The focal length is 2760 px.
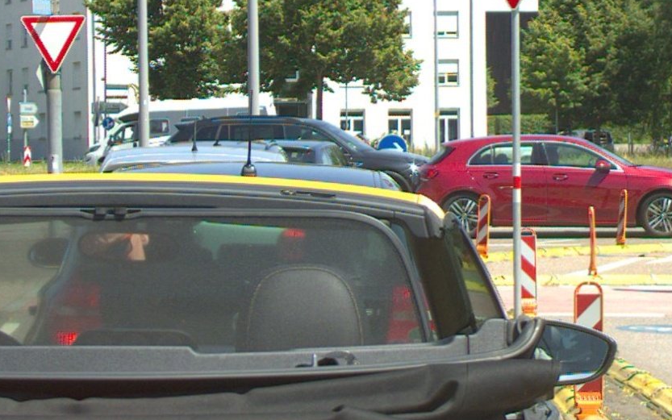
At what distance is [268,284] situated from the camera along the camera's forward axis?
462 cm

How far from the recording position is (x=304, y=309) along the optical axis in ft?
15.2

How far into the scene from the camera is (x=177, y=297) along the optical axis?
15.2 feet

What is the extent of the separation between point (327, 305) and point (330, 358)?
9 centimetres

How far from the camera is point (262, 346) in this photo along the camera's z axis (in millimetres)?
4594

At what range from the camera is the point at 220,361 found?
463 centimetres

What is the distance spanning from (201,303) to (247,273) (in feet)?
0.32

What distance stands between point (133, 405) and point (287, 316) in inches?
34.3

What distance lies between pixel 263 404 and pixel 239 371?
802mm

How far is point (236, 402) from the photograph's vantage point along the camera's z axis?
12.7 ft

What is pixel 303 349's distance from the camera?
4633mm

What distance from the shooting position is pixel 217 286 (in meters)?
4.65

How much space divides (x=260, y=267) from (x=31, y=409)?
959mm

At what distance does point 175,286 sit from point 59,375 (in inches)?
9.6

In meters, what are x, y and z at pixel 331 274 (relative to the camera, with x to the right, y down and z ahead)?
(-0.01, 0.11, 4.65)

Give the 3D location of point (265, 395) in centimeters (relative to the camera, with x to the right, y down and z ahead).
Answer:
(-10, 25, 383)

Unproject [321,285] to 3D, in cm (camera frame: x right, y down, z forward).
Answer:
(-2, 13, 464)

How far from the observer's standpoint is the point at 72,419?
377 cm
